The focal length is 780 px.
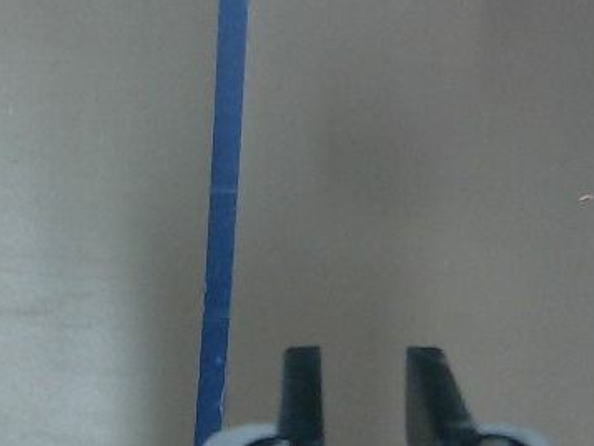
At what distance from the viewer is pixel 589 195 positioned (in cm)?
27.7

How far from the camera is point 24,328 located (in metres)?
0.283

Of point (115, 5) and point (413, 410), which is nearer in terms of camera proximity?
point (413, 410)

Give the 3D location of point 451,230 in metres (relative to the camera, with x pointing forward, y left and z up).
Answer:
(0.279, -0.056, -0.003)

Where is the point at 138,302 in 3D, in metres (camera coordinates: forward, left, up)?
(0.282, 0.057, -0.028)

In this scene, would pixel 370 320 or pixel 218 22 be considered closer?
pixel 218 22

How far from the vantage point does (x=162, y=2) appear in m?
0.260

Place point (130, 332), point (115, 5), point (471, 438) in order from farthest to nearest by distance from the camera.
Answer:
point (130, 332) > point (115, 5) > point (471, 438)

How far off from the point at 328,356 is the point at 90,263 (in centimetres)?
9.2

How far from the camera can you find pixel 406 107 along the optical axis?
0.882 feet

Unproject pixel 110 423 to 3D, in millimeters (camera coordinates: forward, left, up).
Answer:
(292, 69, -74)

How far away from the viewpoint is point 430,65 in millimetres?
266

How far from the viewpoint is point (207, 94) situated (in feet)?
0.874

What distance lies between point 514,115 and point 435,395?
0.160 m

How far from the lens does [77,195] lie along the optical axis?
273 mm

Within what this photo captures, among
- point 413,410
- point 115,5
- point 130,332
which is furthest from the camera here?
point 130,332

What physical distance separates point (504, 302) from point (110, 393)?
5.86 inches

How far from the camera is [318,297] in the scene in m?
0.283

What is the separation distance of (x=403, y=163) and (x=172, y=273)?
9.1 cm

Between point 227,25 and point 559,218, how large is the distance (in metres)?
0.136

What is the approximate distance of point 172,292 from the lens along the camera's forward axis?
0.923ft

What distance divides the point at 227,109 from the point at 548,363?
151 millimetres

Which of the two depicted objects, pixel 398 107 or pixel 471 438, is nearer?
pixel 471 438
